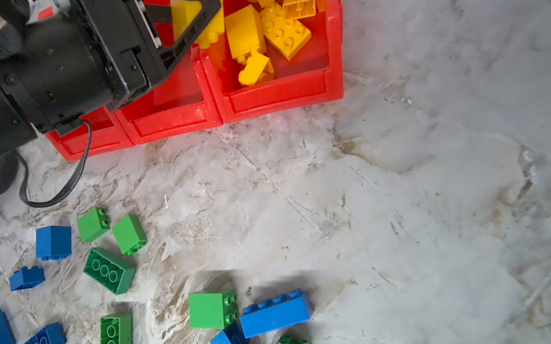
Q1. the depth at the spot at pixel (145, 305), in mm? Answer in JSON.
A1. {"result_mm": 317}

Q2. Which is the closer of the two, the spot at pixel (453, 23) or the spot at pixel (122, 185)? Answer in JSON.
A2. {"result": "spot at pixel (453, 23)"}

Q3. How far off is the spot at pixel (219, 186) from whoever took this picture, in mm? Answer in JSON.
A3. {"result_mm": 323}

Q4. How far does the spot at pixel (362, 326) lie from the point of view of this shot, in mm? Answer in JSON.
A4. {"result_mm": 261}

